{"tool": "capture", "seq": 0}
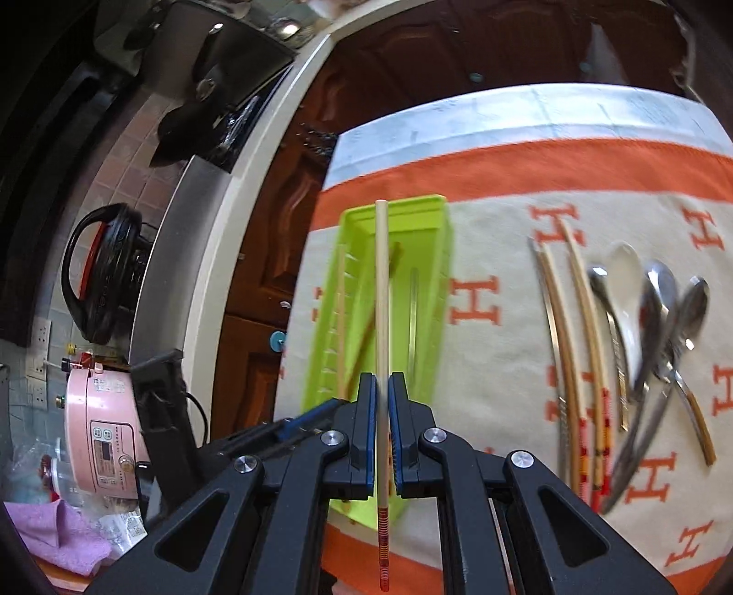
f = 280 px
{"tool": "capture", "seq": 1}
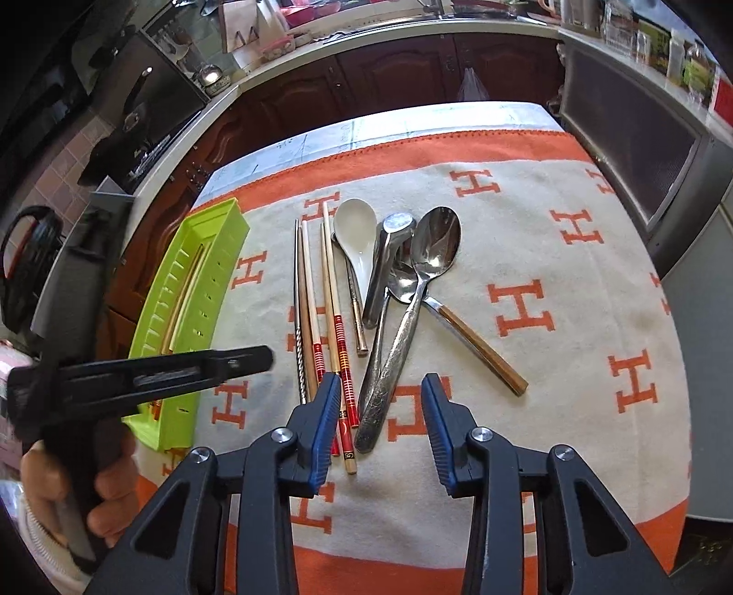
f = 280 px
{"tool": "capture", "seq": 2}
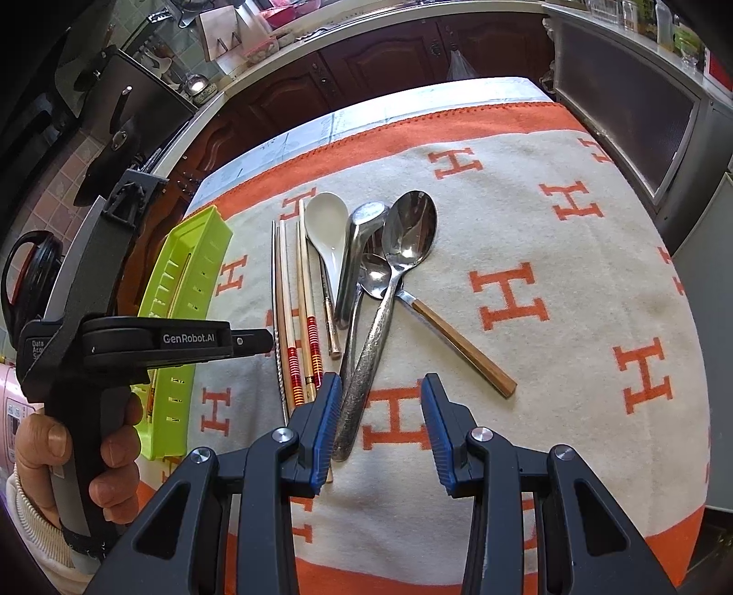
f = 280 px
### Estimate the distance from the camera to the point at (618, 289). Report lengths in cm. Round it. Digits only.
15

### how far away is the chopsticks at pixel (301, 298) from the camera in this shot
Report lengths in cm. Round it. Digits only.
23

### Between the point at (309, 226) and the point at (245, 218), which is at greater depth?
point at (245, 218)

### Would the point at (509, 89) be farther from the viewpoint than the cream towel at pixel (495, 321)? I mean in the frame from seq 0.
yes

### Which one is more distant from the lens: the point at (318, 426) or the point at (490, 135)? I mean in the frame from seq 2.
point at (490, 135)

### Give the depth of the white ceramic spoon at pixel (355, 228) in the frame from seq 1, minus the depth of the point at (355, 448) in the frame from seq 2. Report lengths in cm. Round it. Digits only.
8

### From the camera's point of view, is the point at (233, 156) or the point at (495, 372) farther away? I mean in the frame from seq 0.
point at (233, 156)

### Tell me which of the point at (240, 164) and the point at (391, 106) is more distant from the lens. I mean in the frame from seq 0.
point at (391, 106)

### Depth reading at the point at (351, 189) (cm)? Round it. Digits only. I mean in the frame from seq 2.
27

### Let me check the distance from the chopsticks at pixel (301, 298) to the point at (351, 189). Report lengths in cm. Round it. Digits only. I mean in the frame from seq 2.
13

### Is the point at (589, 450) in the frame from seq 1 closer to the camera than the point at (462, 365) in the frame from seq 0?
yes

